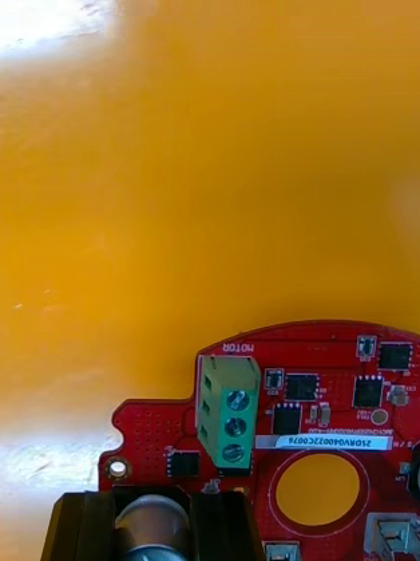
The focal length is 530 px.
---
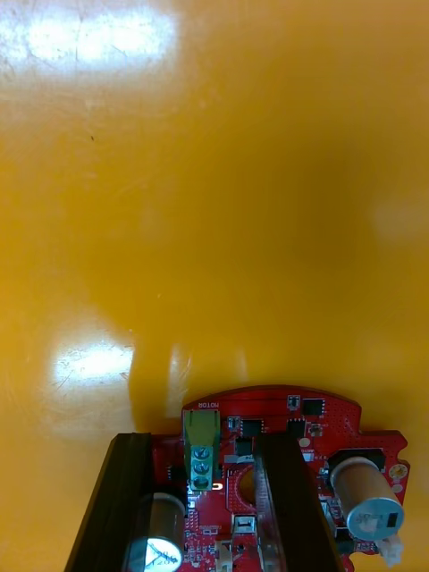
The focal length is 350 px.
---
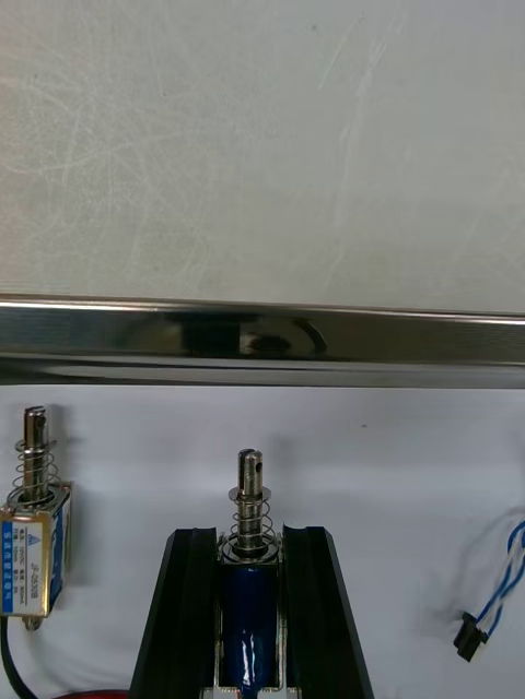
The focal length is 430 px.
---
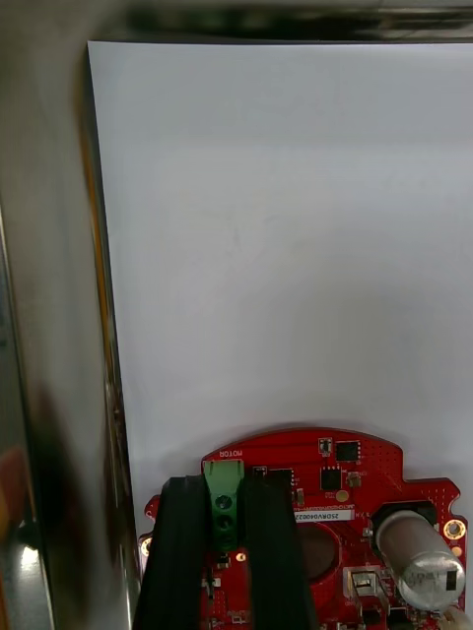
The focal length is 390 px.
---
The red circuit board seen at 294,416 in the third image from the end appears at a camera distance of 105 mm.
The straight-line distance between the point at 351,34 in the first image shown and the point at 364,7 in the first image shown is 6 mm.
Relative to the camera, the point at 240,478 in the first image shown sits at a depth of 116 mm.
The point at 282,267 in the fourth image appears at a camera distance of 102 mm.
